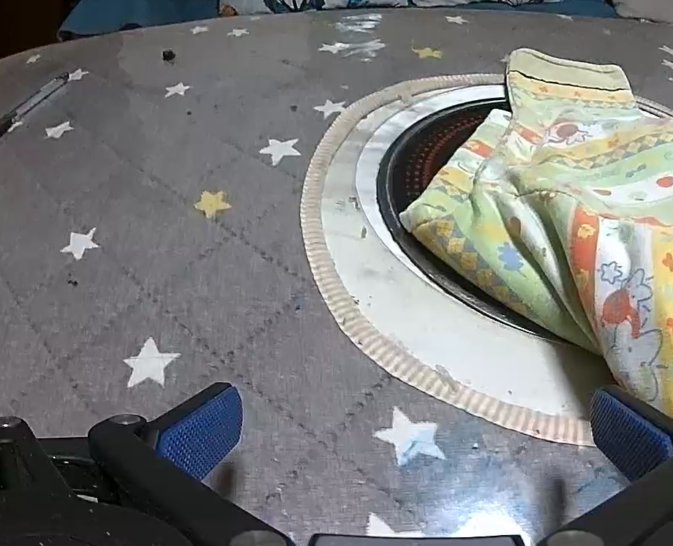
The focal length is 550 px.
Of the two, the point at (x=121, y=118) and the point at (x=562, y=33), the one nearest the camera is the point at (x=121, y=118).
The Euclidean distance from the point at (x=562, y=33) to the point at (x=121, y=118) measures 16.3 inches.
The point at (x=147, y=161) has a depth from the camera of 12.6 inches.
